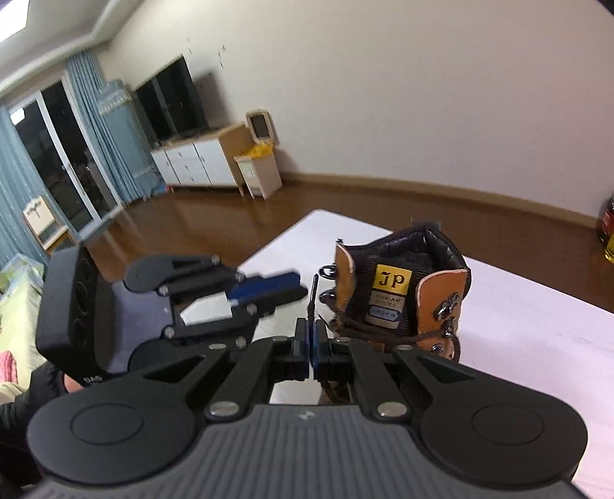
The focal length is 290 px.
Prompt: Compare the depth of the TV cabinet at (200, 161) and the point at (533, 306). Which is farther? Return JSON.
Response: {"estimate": "TV cabinet at (200, 161)"}

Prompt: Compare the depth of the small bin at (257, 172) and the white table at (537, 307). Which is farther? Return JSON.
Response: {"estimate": "small bin"}

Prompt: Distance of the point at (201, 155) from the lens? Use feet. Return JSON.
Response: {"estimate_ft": 7.7}

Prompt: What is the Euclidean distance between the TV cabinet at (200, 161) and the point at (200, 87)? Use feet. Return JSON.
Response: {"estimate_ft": 2.4}

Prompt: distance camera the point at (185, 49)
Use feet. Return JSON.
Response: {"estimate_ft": 6.2}

